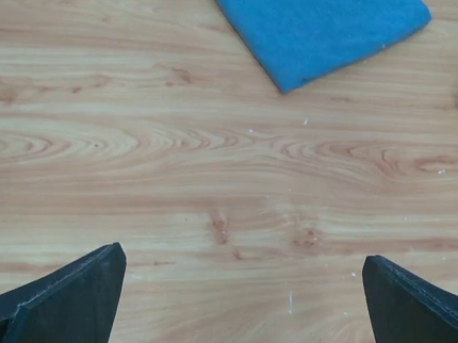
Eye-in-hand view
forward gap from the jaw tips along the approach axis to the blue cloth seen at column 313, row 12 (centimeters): 42.8
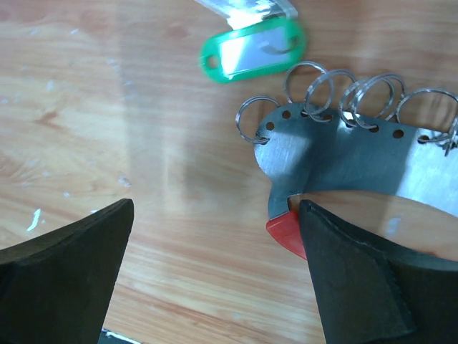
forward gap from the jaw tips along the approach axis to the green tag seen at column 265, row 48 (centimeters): 3.7
